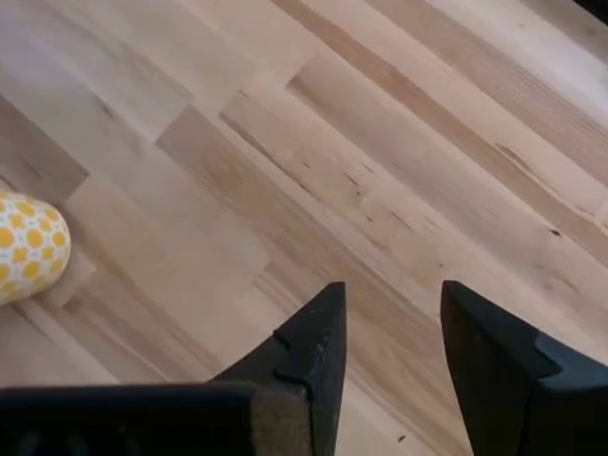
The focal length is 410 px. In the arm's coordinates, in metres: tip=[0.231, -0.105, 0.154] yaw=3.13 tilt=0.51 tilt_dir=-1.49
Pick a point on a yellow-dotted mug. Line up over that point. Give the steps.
Yellow-dotted mug: at (9, 246)
Where the gripper would land: (387, 293)
Gap right in the image ≈ -0.206 m
Gap up in the image ≈ 0.025 m
Image right, in the arm's axes = (cos(yaw), sin(yaw)) = (cos(3.13), sin(3.13)) = (-1.000, 0.012)
Image up, in the arm's axes = (-sin(yaw), cos(yaw)) = (-0.012, -1.000)
Move = gap right × image right + gap up × image up = -0.206 × (-1.000, 0.012) + 0.025 × (-0.012, -1.000) = (0.206, -0.027) m
Target = tip + move = (0.231, -0.105) + (0.206, -0.027) = (0.437, -0.132) m
Length of the move = √(0.206² + (-0.027)²) = 0.208 m
Lined up already (within 0.02 m)? 0.208 ≥ 0.02, so no
